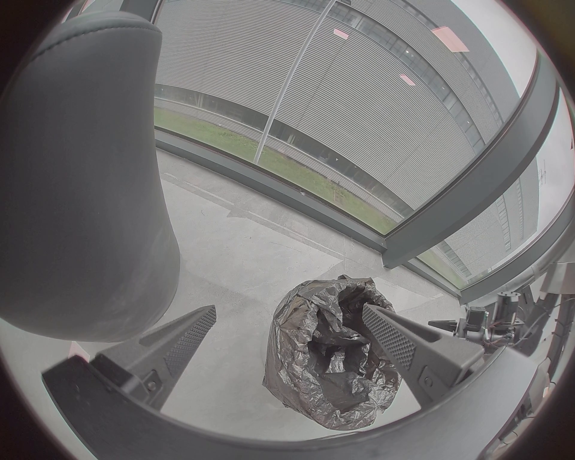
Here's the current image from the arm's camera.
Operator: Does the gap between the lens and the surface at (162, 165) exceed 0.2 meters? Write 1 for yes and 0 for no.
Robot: 1
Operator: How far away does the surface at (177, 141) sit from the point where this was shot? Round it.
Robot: 53 centimeters from the camera.
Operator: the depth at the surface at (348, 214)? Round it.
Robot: Somewhere near 71 centimeters.
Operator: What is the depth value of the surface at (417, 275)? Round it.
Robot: I'd estimate 82 centimeters.
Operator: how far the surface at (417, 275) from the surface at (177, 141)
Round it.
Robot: They're about 153 centimeters apart.
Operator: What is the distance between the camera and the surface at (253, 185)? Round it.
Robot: Somewhere near 60 centimeters.
